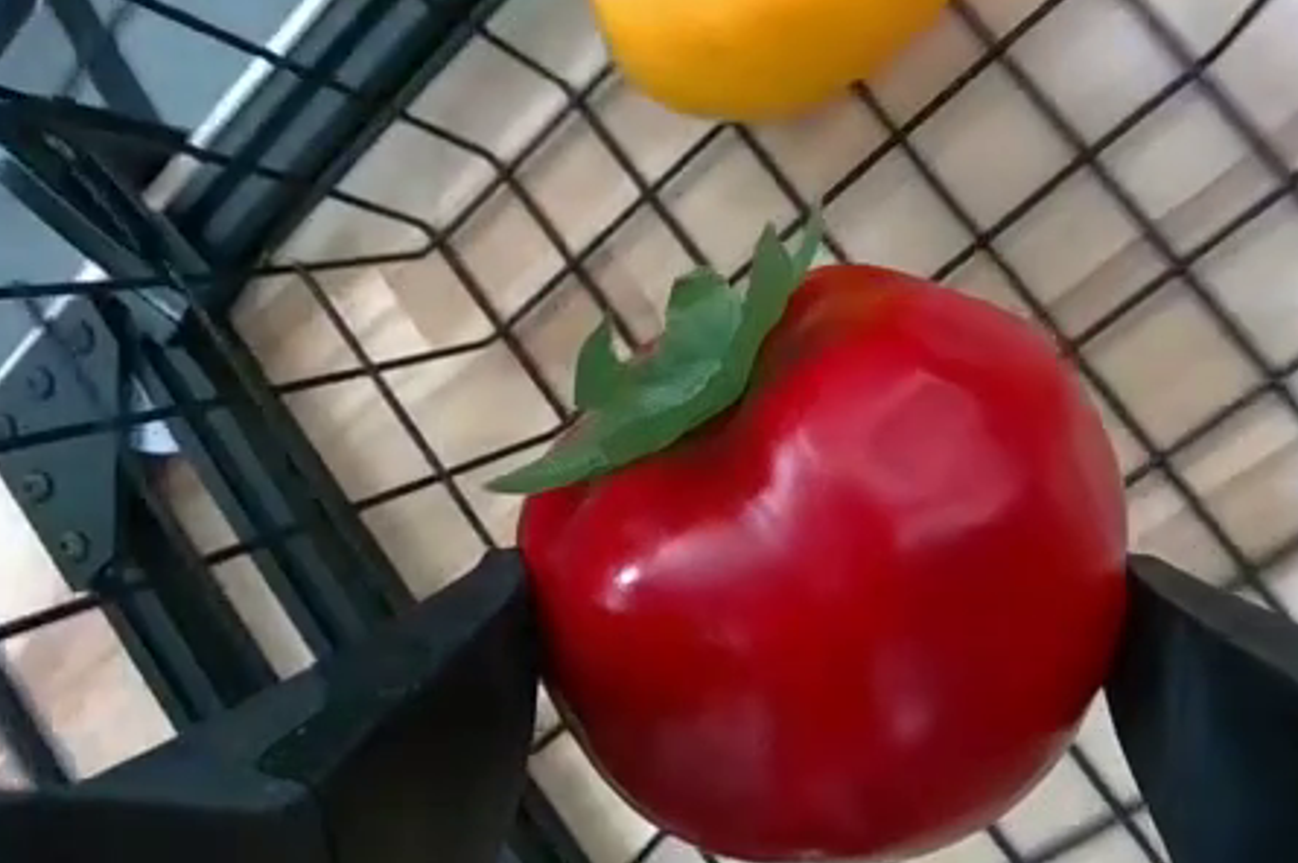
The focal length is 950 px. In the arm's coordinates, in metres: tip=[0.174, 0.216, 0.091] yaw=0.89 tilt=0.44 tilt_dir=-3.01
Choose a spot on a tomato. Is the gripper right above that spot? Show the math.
Tomato: at (824, 569)
Spot straight below the gripper: (824, 590)
Offset right in the image ≈ 0.006 m
Offset up in the image ≈ 0.007 m
Image right, in the arm's axes = (cos(yaw), sin(yaw)) = (cos(0.89), sin(0.89)) = (0.629, 0.777)
Image up, in the arm's axes = (-sin(yaw), cos(yaw)) = (-0.777, 0.629)
Move = offset right × image right + offset up × image up = 0.006 × (0.629, 0.777) + 0.007 × (-0.777, 0.629) = (-0.002, 0.009) m
New position = tip + move = (0.174, 0.216) + (-0.002, 0.009) = (0.172, 0.225) m
Length of the move = √((-0.002)² + 0.009²) = 0.009 m
Lined up (within 0.02 m)? 0.009 < 0.02, so yes
